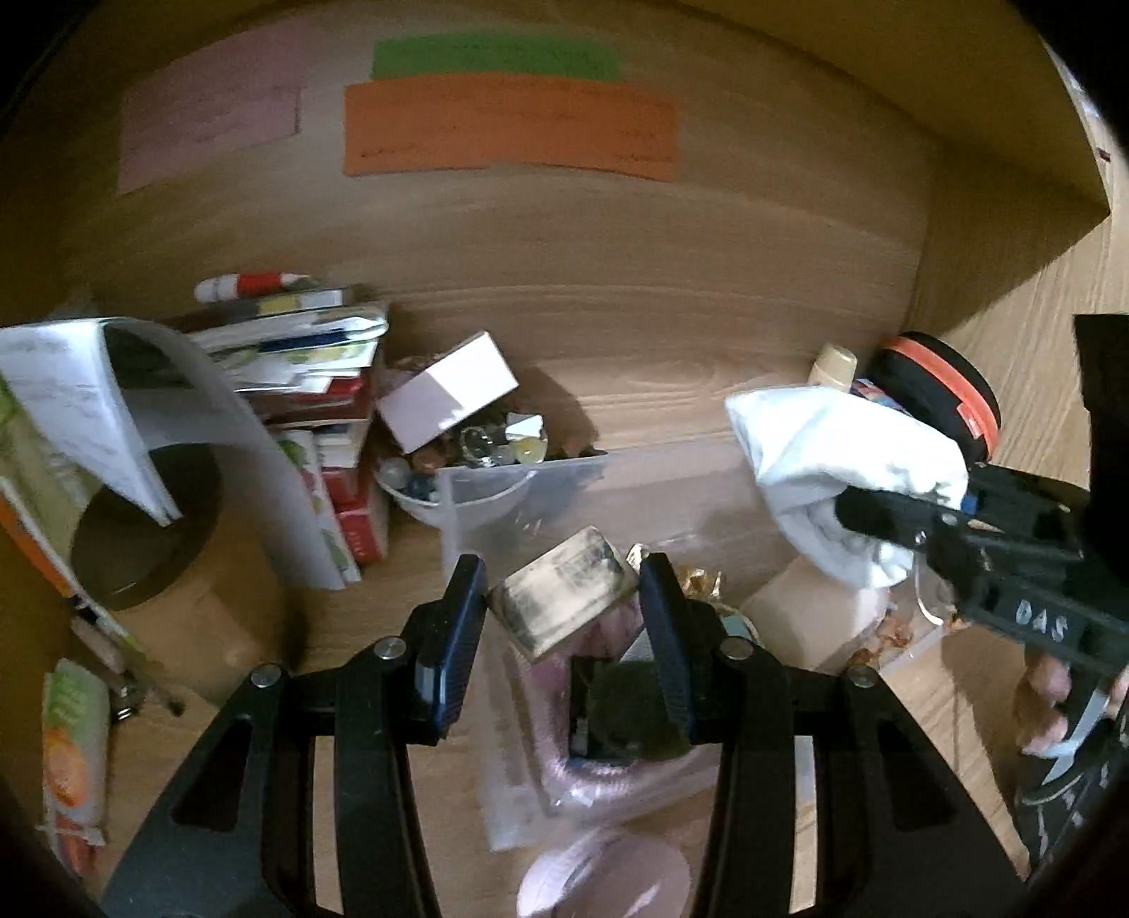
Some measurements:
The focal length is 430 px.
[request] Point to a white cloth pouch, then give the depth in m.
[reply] column 840, row 460, 0.132 meters
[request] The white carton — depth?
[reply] The camera is 0.221 meters from the white carton.
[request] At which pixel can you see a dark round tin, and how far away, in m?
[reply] column 625, row 714, 0.121 meters
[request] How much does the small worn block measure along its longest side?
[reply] I'd say 0.038 meters.
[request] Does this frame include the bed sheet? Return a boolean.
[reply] False
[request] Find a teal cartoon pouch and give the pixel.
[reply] I'd need a view that shows the teal cartoon pouch, and this one doesn't.
